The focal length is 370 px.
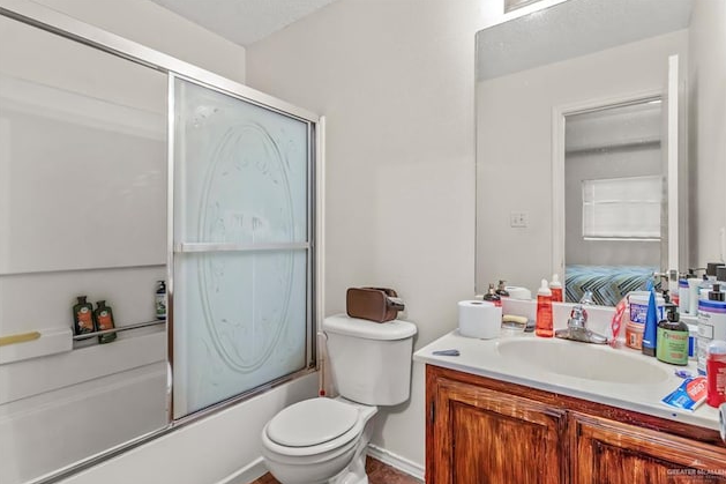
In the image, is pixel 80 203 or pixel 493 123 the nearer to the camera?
pixel 493 123

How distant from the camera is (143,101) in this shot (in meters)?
2.07

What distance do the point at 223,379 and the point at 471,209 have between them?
137 centimetres

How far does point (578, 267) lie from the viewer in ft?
4.56

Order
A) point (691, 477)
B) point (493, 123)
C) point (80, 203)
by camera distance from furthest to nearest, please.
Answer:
point (80, 203) → point (493, 123) → point (691, 477)

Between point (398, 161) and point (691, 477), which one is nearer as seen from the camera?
point (691, 477)

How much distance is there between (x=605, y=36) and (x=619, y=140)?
376mm

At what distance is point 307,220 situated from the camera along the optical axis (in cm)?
214

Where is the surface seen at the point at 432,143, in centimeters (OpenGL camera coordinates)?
(32, 45, -173)

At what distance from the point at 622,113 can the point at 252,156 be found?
5.08ft

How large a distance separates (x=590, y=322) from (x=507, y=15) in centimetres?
126

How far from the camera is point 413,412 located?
180 cm

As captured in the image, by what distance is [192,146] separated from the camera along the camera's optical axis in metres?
1.60

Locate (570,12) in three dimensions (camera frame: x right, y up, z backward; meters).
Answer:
(0.78, 0.86, -1.40)

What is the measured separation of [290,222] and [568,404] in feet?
4.98

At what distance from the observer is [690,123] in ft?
3.89

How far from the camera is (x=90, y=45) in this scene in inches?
50.6

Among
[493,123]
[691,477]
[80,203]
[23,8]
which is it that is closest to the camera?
[691,477]

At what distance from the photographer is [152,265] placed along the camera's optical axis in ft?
7.07

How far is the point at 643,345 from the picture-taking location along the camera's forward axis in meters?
1.13

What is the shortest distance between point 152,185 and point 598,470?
7.62ft

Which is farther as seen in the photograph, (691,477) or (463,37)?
(463,37)

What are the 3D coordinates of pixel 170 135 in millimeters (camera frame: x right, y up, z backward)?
(-783, 431, -1518)
